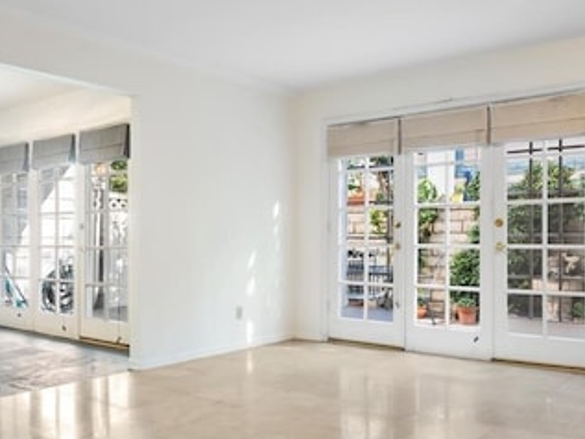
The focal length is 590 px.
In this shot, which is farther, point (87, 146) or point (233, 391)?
point (87, 146)

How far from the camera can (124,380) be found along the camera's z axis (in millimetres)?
4524

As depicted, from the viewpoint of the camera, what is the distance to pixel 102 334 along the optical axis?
20.0 feet

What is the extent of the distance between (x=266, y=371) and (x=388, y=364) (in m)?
1.00

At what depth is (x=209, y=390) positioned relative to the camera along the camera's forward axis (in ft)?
13.7

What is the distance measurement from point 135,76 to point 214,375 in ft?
7.94

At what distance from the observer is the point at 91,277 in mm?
6250

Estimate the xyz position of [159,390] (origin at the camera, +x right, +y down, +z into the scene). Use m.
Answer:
(-0.90, 1.17, 4.22)

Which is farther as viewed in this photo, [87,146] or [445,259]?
[87,146]

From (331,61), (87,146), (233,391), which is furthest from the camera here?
(87,146)

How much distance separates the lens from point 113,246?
19.9 feet

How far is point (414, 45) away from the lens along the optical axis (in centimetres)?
456

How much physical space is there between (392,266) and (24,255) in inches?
171

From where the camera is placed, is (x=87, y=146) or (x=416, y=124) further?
(x=87, y=146)

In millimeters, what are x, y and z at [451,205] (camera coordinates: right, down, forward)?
(1399, -124, 5051)

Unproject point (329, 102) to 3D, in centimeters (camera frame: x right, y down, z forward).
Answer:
(38, -119, 589)

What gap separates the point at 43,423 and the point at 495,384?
2903 millimetres

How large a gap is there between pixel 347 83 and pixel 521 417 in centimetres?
352

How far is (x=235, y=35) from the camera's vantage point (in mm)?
4428

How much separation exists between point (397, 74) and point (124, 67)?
7.80 feet

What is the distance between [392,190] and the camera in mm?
5470

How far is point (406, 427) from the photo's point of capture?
3.29 metres

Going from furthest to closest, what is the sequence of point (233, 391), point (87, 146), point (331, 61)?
1. point (87, 146)
2. point (331, 61)
3. point (233, 391)
